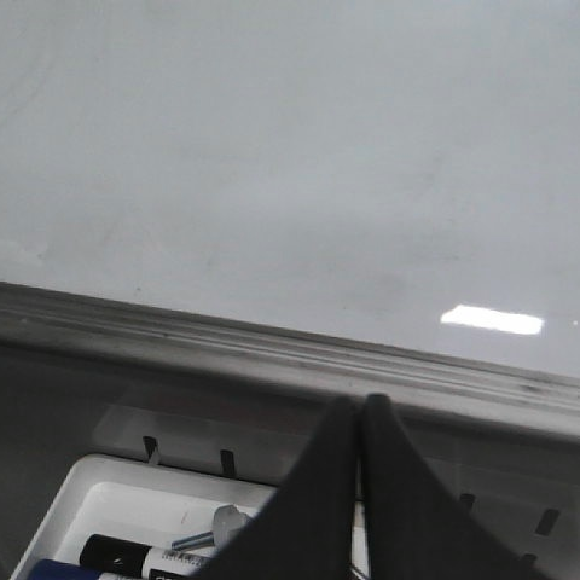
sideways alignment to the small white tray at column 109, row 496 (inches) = left by 5
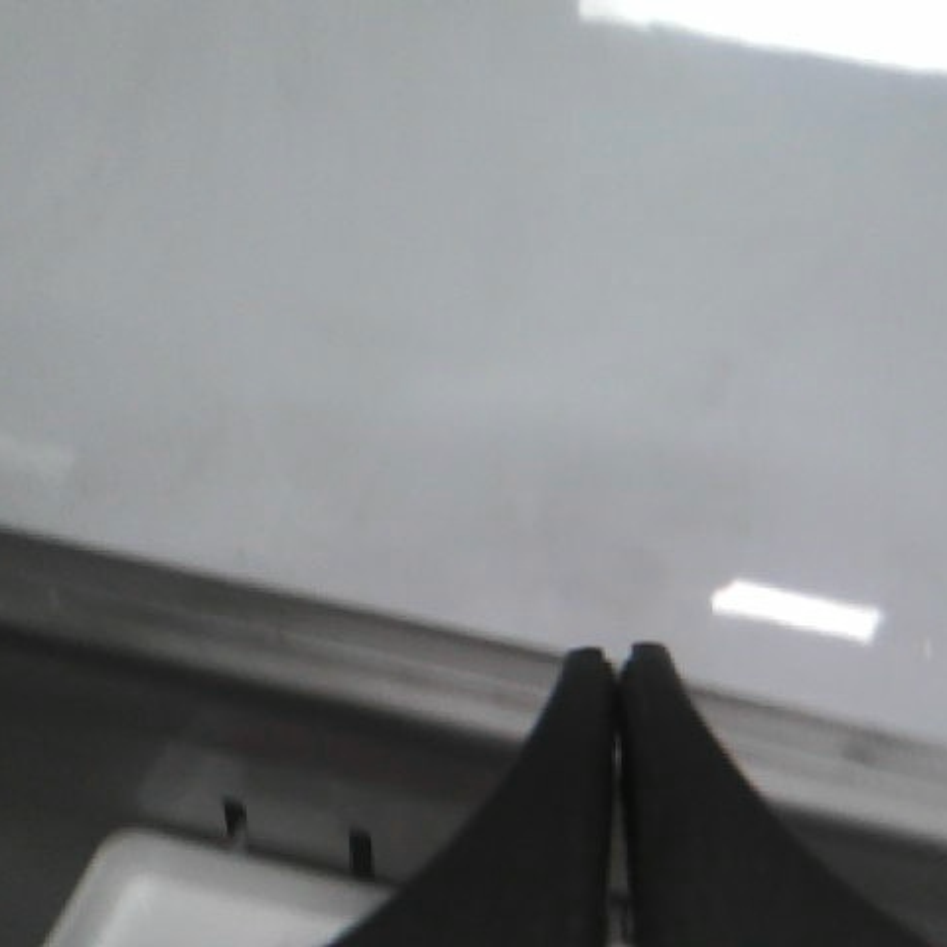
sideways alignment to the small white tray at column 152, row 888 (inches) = left by 6
